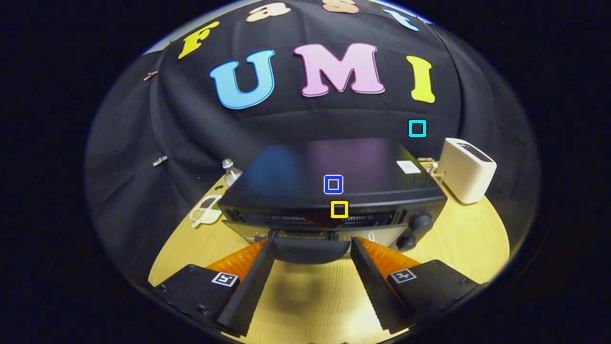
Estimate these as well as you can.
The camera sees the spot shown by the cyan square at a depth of 0.579 m.
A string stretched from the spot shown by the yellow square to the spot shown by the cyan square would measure 0.704 m.
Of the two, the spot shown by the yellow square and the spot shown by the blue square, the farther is the spot shown by the blue square.
